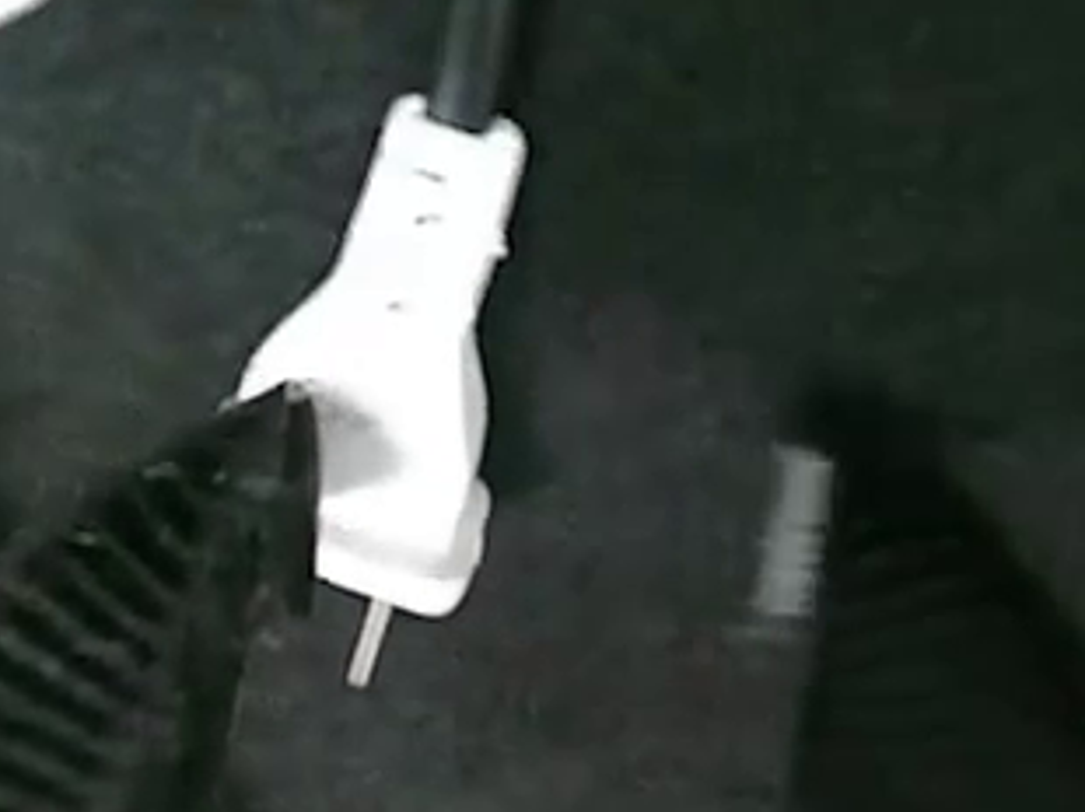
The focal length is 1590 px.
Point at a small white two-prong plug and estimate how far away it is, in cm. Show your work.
Location: (400, 397)
Edges: (247, 376), (483, 400)
Size in pixels = √((483 − 247)² + (400 − 376)²) = 237 px
True size ≈ 1.8 cm
Distance = focal length × true size ÷ size in pixels = 1590 × 1.8 ÷ 237 = 12.1 cm
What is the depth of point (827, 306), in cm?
11.4
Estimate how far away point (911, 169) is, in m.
0.107
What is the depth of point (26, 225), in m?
0.117
